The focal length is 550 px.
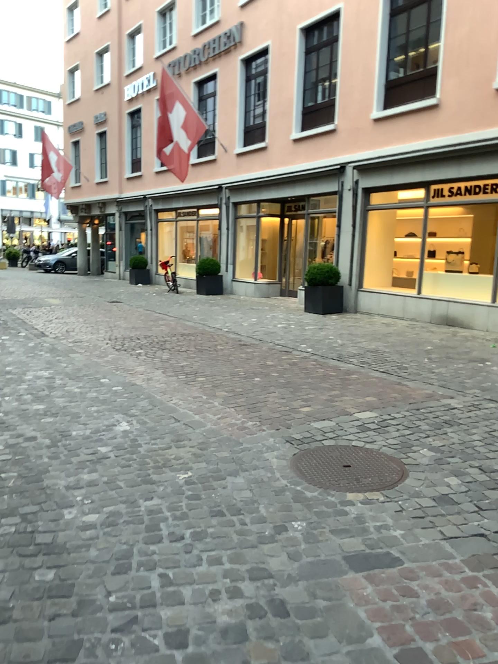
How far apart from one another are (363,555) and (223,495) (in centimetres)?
87

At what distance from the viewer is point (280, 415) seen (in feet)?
14.8

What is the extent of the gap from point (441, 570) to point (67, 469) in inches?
83.4

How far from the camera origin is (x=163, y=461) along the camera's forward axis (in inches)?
136

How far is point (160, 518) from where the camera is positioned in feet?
8.93

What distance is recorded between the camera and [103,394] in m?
4.93

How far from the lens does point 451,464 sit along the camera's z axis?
3.47 meters

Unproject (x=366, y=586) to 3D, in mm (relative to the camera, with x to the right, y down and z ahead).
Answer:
(476, 1056, 2223)

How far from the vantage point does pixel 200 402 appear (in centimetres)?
482

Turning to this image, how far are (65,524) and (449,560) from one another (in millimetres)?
1773

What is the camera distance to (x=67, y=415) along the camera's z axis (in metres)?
4.30

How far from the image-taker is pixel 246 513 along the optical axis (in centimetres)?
283

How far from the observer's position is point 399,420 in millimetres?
4348

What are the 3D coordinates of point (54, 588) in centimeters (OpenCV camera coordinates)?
(-75, 102, 213)

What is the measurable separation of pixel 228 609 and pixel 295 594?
285 millimetres

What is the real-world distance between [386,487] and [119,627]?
1.74 m

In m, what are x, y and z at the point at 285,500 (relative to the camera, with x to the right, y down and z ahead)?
(0.20, 0.96, 2.99)
